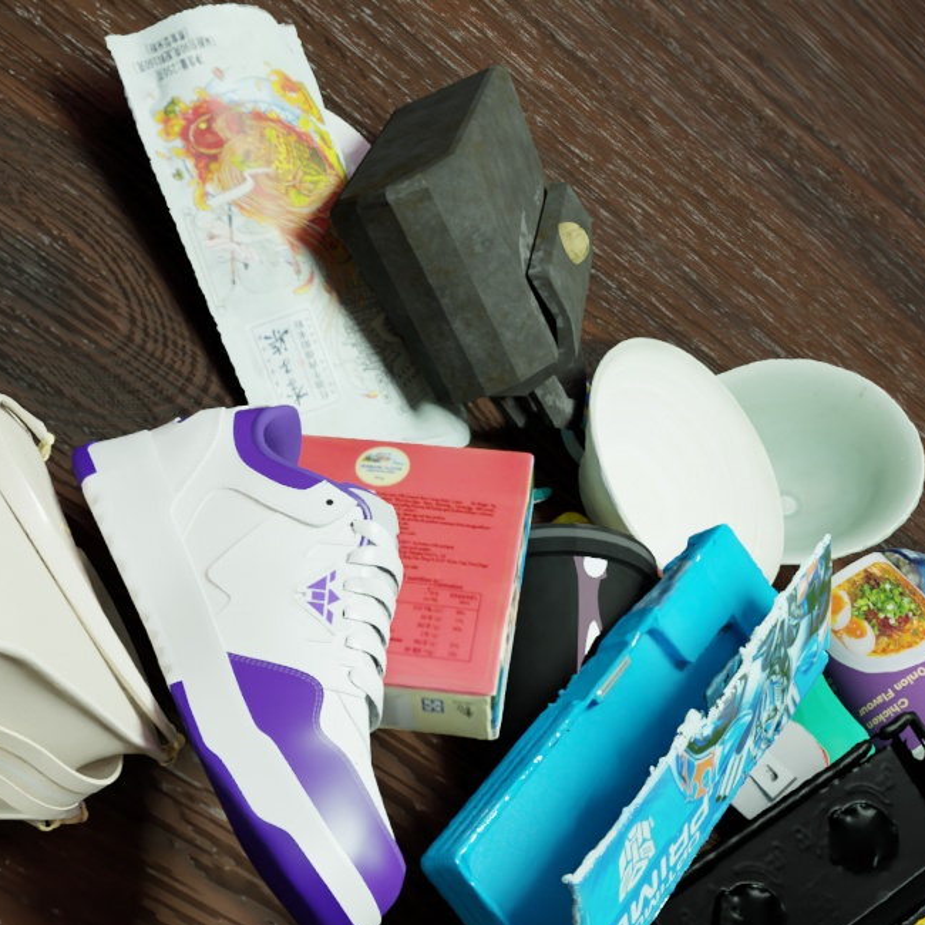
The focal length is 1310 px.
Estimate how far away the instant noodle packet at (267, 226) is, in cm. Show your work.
Opposite edges: (208, 5), (375, 441)
Physical size ~ 25.8 cm
Size in the image = sqrt((375 - 208)**2 + (441 - 5)**2) = 467 px
Distance from the camera = focal length * physical size / size in the image = 1310 * 25.8 / 467 = 72.4 cm
